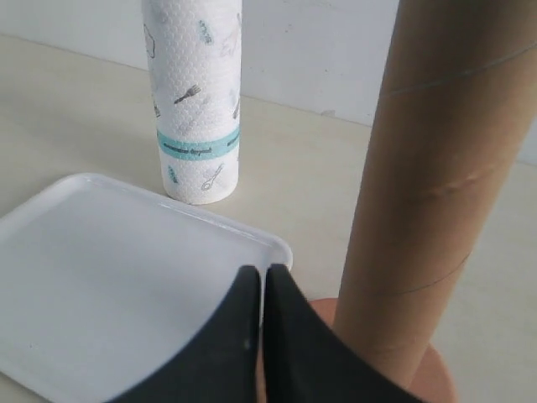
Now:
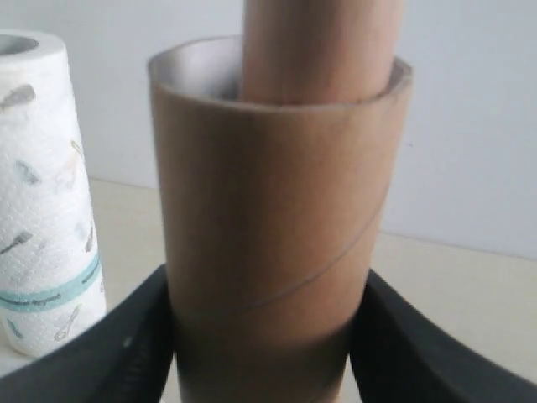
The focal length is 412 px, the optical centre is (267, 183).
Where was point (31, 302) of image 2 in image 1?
[190, 151]
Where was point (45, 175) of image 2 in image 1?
[217, 37]
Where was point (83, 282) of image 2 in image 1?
[227, 144]
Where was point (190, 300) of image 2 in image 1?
moved
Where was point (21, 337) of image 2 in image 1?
[177, 183]
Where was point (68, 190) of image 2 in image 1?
[229, 56]
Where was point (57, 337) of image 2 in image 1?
[203, 187]
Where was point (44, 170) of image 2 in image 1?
[216, 32]
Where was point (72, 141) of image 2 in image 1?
[238, 13]
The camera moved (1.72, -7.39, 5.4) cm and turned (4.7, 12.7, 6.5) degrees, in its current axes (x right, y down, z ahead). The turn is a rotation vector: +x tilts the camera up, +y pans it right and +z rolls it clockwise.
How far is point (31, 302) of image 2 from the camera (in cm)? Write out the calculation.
Match in image 1: (190, 151)
Lens distortion: small
Without the rotation = (190, 151) rotated by (-4.7, -12.7, -6.5) degrees = (89, 199)
Disparity in y = 199 - 302 = -103 px
Pixels from centre = 199 - 183 = 16 px
Depth = (focal length * move down - pixels from centre * move ahead) / disparity = (412 * (-7.39) - 16 * 5.4) / (-103) = (-3044.68 - 86.4) / (-103) = -3131.08 / (-103) = 30.4 cm
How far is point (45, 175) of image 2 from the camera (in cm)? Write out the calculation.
Match in image 1: (217, 37)
Lens distortion: small
Without the rotation = (217, 37) rotated by (-4.7, -12.7, -6.5) degrees = (108, 79)
Disparity in y = 79 - 175 = -96 px
Pixels from centre = 79 - 183 = -104 px
Depth = (focal length * move down - pixels from centre * move ahead) / disparity = (412 * (-7.39) - (-104) * 5.4) / (-96) = (-3044.68 - (-561.6)) / (-96) = -2483.08 / (-96) = 25.9 cm
